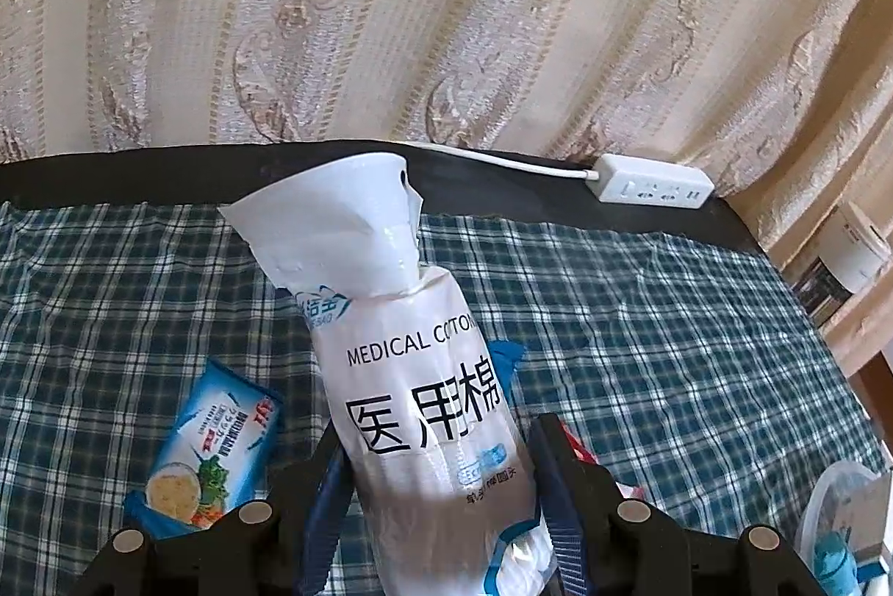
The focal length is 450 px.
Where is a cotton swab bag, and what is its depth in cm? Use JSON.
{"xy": [431, 423], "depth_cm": 9.4}
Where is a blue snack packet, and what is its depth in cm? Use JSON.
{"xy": [211, 452], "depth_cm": 18.2}
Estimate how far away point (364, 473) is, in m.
0.095
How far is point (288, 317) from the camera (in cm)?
26.3
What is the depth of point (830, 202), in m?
0.481
